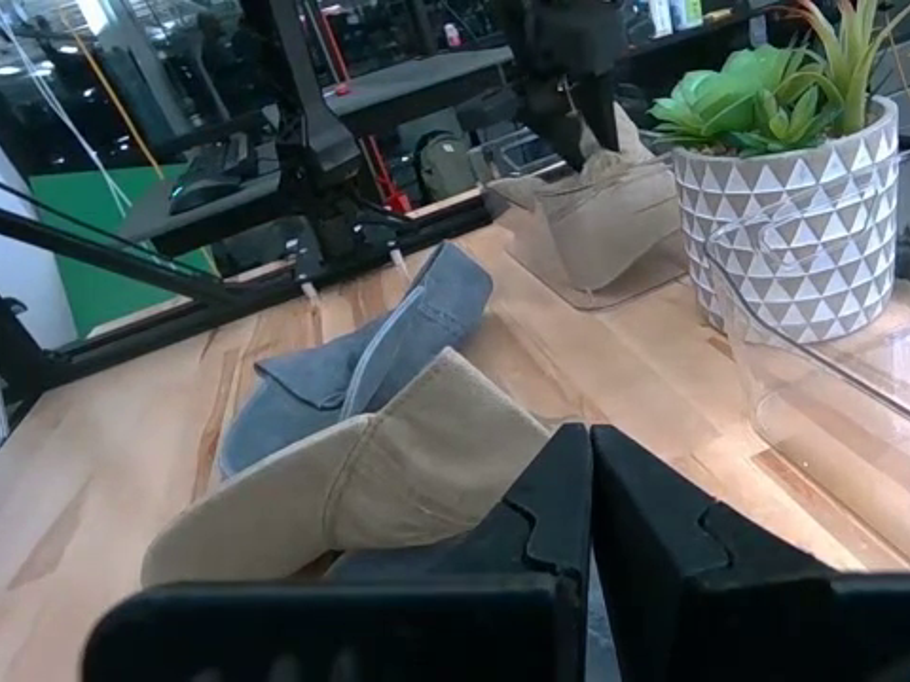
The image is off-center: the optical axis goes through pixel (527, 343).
Tell me the x, y and z of the plant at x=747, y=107 as seen from the camera, in centimeters, with x right, y up, z backward. Answer: (12.0, 13.4, -34.8)
